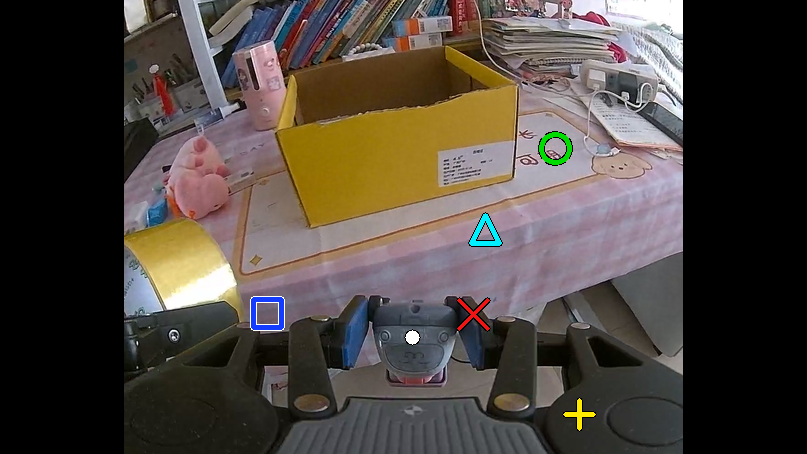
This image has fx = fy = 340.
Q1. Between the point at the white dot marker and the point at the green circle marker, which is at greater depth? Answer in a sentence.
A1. Of the point at the white dot marker and the point at the green circle marker, the more distant from the viewpoint is the point at the green circle marker.

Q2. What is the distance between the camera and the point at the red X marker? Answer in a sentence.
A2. The estimated depth of the point at the red X marker from the camera is 4.2 inches.

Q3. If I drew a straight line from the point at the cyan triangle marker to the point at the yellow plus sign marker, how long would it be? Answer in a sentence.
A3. The point at the yellow plus sign marker lies at a distance from the point at the cyan triangle marker of about 11.5 inches.

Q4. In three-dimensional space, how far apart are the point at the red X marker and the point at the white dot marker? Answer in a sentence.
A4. The Euclidean distance from the point at the red X marker to the point at the white dot marker measures 0.9 inches.

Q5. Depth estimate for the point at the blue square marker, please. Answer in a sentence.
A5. The camera sees the point at the blue square marker at a depth of 12.8 inches.

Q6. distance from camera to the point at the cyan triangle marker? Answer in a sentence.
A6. From where the picture was taken, the point at the cyan triangle marker is about 13.2 inches away.

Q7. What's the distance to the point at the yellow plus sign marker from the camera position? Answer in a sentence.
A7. In camera coordinates, the point at the yellow plus sign marker has a depth of 1.9 inches.

